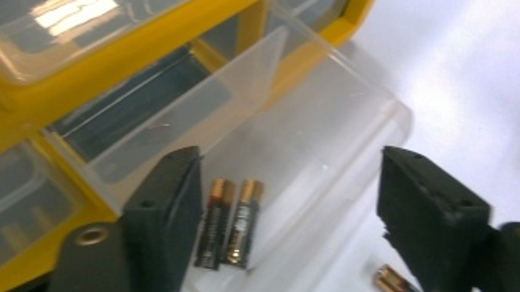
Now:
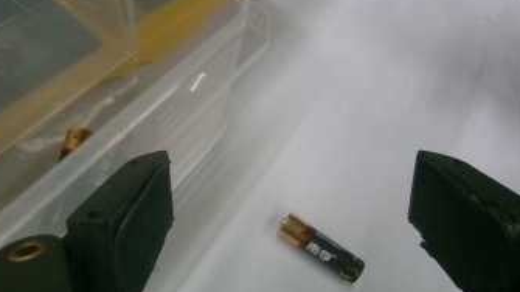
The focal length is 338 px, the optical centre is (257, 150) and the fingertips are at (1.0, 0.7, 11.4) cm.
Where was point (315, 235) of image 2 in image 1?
[411, 289]
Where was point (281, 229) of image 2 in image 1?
[379, 278]
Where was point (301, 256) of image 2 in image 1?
out of view
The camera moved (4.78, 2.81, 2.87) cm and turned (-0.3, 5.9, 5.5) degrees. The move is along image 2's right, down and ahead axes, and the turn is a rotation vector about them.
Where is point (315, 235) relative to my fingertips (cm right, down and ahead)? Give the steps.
Same point in image 1: (411, 289)
Lens distortion: small
With the camera's turn undone = (411, 289) rotated by (0.3, -5.9, -5.5) degrees = (382, 268)
Disparity in x = 382 - 315 = 67 px
Pixels from centre = 382 - 257 = 125 px
Depth = (focal length × move right - pixels from centre × move ahead) / disparity = (338 × 4.78 - 125 × 2.87) / 67 = (1615.64 - 358.75) / 67 = 1256.89 / 67 = 18.8 cm
Right of the camera = (x - centre x) × depth / focal length = (315 - 257) × 18.8 / 338 = 3.2 cm
Down from the camera = (y - centre y) × depth / focal length = (235 - 150) × 18.8 / 338 = 4.7 cm
From the fingertips = (right, down, depth) - fingertips = (3.2, 4.7, 18.8) - (1.0, 0.7, 11.4) = (2.2, 4.0, 7.4) cm
Between the fingers? no
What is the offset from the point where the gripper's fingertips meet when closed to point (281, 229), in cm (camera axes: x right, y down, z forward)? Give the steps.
Same point in image 1: (379, 278)
Lens distortion: small
With the camera's turn undone = (379, 278) rotated by (0.3, -5.9, -5.5) degrees = (352, 262)
Disparity in x = 352 - 281 = 71 px
Pixels from centre = 352 - 257 = 95 px
Depth = (focal length × move right - pixels from centre × move ahead) / disparity = (338 × 4.78 - 95 × 2.87) / 71 = (1615.64 - 272.65) / 71 = 1342.99 / 71 = 18.9 cm
Right of the camera = (x - centre x) × depth / focal length = (281 - 257) × 18.9 / 338 = 1.3 cm
Down from the camera = (y - centre y) × depth / focal length = (229 - 150) × 18.9 / 338 = 4.4 cm
From the fingertips = (right, down, depth) - fingertips = (1.3, 4.4, 18.9) - (1.0, 0.7, 11.4) = (0.3, 3.7, 7.5) cm
Between the fingers? no
